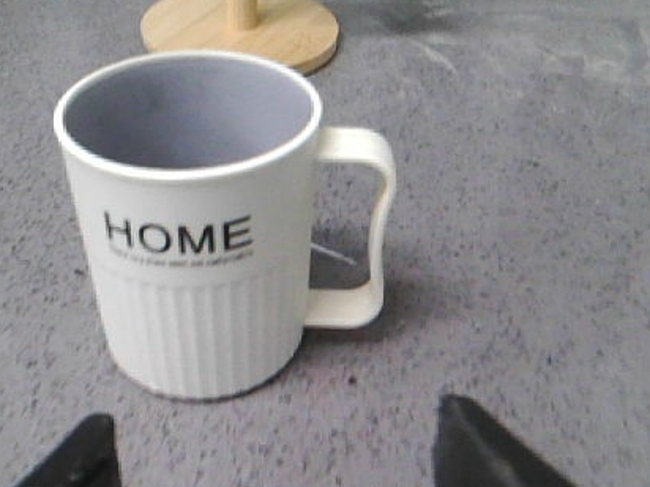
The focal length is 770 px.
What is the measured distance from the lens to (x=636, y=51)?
51.7cm

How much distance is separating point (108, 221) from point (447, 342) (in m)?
0.142

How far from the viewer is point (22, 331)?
0.294 m

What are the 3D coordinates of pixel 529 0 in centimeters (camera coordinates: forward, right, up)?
(58.0, 14.7, 17.5)

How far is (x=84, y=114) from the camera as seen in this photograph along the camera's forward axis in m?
0.250

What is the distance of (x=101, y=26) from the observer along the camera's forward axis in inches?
20.75

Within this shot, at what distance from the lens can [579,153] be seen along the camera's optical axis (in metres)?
0.416

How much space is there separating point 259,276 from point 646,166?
0.814 feet

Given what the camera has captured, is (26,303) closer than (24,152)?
Yes

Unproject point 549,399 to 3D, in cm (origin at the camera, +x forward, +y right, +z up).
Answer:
(28.3, 7.9, -5.5)

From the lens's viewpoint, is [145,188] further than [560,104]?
No

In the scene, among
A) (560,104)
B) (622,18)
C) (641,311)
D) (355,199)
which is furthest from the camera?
(622,18)

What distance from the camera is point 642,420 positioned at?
0.278m

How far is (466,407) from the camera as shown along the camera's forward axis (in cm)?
11.2

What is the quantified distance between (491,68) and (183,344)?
314mm

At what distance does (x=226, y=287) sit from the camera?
0.793ft

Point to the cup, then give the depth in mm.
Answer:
[191,221], 221 mm

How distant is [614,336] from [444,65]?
0.239 meters
